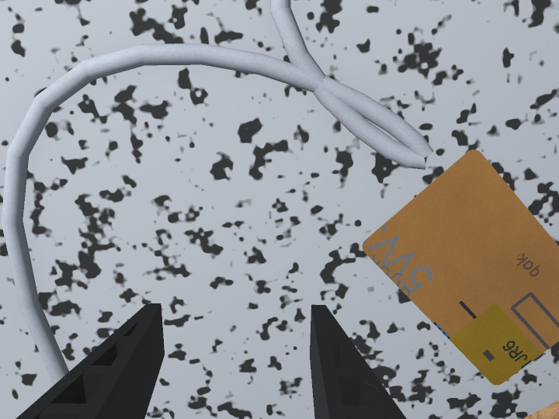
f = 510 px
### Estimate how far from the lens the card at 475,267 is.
roughly 7.5 inches

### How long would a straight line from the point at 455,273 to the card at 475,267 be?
roughly 0.3 inches

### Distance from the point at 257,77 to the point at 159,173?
roughly 1.9 inches

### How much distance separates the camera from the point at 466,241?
roughly 7.4 inches

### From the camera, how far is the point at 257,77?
roughly 6.6 inches

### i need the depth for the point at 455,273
roughly 7.5 inches

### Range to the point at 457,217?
roughly 7.3 inches

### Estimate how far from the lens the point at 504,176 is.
roughly 7.1 inches

